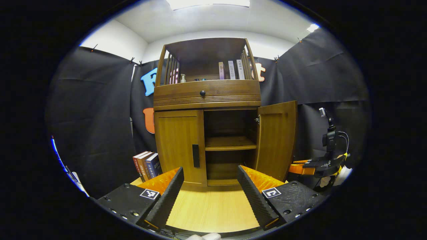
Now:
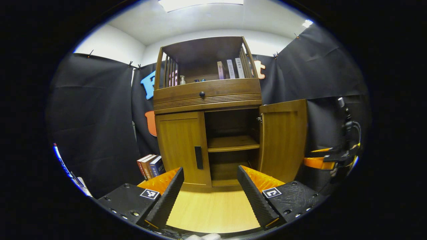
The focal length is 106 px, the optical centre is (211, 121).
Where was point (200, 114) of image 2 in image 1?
[200, 112]
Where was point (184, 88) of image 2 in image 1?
[185, 86]
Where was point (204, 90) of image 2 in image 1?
[205, 89]
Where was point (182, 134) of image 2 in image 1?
[180, 132]
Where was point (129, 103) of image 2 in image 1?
[128, 99]
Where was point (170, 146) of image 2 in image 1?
[168, 143]
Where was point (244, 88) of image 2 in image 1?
[244, 89]
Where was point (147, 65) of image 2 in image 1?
[148, 62]
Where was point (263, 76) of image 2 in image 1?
[262, 78]
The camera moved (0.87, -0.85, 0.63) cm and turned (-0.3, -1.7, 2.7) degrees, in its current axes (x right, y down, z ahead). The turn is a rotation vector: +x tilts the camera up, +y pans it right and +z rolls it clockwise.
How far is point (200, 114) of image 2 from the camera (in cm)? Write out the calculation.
In image 1: (200, 112)
Lens distortion: small
With the camera's turn undone = (200, 112) rotated by (0.3, 1.7, -2.7) degrees = (203, 112)
Disparity in x = 203 - 200 = 3 px, too small to triangulate
Depth ≈ 48.0 cm
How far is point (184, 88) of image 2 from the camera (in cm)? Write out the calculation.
In image 1: (185, 86)
Lens distortion: too large to triangulate
Depth ≈ 47.8 cm
